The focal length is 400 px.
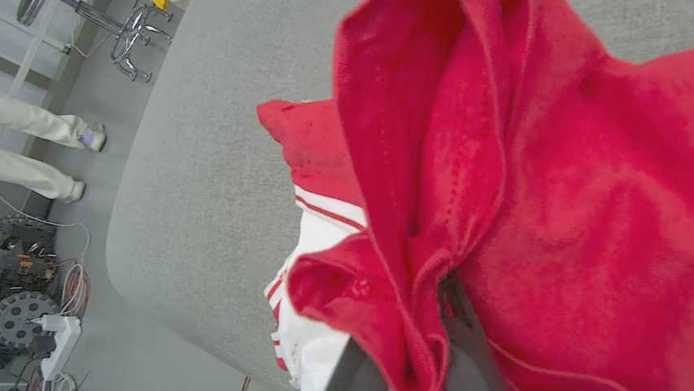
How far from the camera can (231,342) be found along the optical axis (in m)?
0.323

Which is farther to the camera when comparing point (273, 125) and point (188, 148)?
point (188, 148)

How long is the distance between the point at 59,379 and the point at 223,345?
84.46 inches

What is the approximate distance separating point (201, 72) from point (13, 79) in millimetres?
3016

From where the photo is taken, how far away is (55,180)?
7.592 feet

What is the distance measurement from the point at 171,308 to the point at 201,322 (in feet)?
0.175

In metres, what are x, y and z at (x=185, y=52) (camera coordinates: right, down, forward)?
(-0.199, -0.177, 0.542)

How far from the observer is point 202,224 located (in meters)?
0.380

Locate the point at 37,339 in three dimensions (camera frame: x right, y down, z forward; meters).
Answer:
(-1.462, 0.683, 1.996)

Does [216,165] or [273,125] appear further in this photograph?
[216,165]

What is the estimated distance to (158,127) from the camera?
1.695ft

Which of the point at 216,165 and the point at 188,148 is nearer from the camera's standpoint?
the point at 216,165

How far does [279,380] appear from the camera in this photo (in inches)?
10.68

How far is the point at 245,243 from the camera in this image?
12.92 inches

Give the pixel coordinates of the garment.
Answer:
[615,224]

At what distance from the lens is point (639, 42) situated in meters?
0.163

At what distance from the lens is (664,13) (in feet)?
0.523

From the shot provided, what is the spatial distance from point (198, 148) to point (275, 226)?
0.537ft
